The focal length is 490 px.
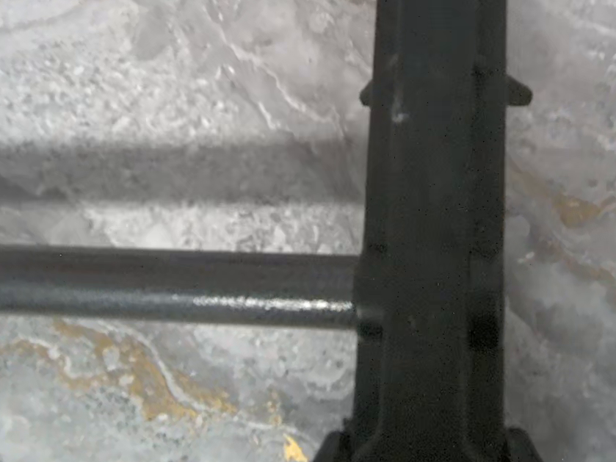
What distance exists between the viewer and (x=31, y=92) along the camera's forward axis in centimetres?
16.4

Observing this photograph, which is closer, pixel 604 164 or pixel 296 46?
pixel 604 164

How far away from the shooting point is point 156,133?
0.492ft

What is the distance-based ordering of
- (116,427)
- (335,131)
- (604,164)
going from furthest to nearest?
(116,427) → (335,131) → (604,164)

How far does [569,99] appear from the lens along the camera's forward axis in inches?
4.38

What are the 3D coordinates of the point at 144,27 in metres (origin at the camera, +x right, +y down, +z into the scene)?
(-0.045, -0.055, 0.152)

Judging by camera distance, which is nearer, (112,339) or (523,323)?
(523,323)

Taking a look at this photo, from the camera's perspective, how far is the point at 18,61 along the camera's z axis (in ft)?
0.54

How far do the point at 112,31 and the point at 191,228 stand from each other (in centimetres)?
5.9

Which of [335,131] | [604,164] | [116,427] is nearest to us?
[604,164]

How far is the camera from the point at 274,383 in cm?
13.7

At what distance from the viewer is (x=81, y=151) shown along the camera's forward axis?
0.16 meters

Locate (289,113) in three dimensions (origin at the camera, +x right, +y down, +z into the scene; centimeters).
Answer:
(-0.4, -3.0, 13.6)

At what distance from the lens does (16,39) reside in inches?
6.54

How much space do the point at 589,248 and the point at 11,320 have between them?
15.8 centimetres

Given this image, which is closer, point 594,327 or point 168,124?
point 594,327

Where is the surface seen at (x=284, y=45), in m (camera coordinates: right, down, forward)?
(-0.006, -0.048, 0.137)

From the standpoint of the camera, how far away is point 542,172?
0.11 m

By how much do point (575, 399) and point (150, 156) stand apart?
127mm

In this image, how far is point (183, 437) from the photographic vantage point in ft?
0.48

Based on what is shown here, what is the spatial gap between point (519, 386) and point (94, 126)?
133 mm

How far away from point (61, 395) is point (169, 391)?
1.23 inches

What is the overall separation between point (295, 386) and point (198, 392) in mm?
26
